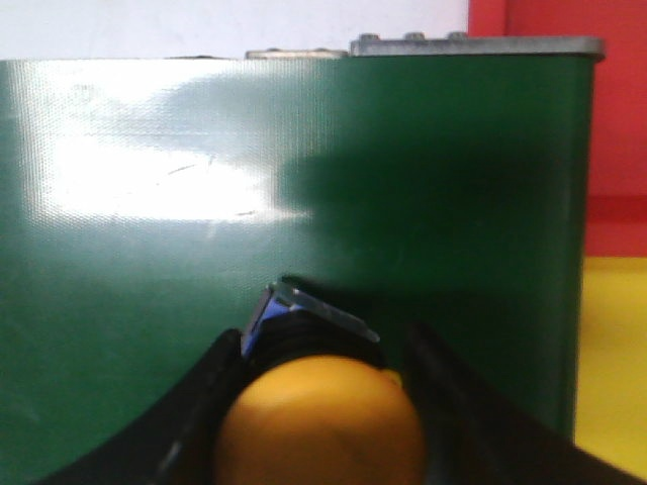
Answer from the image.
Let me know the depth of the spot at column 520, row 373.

16 centimeters

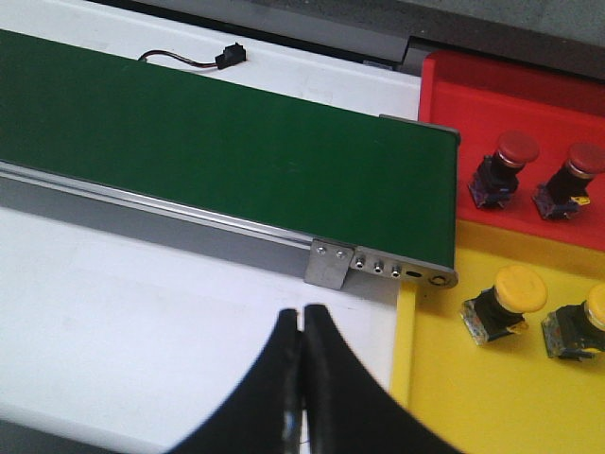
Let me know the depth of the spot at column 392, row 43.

58 centimeters

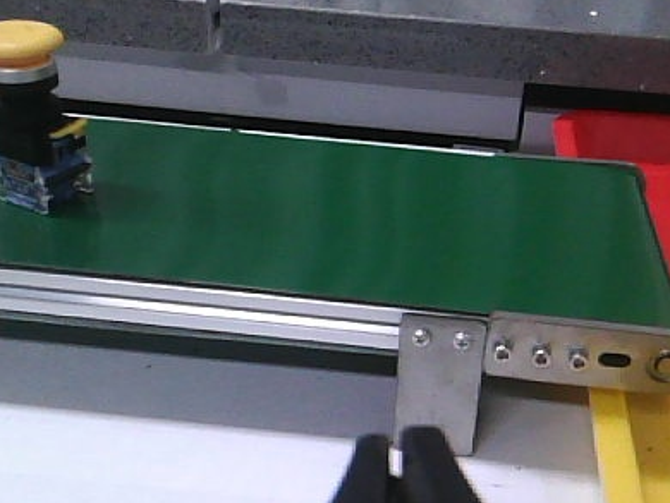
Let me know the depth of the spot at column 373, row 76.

62 centimeters

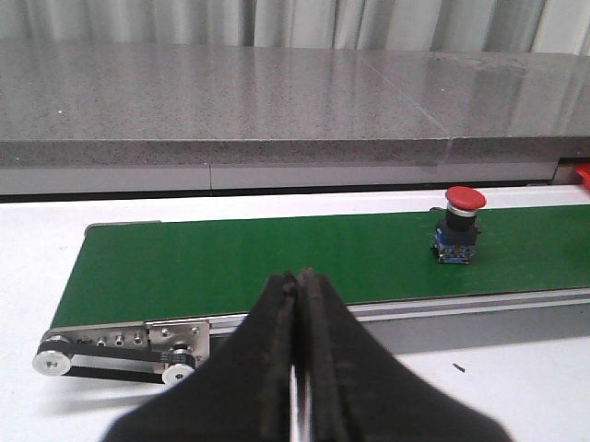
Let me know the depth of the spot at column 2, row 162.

62 centimeters

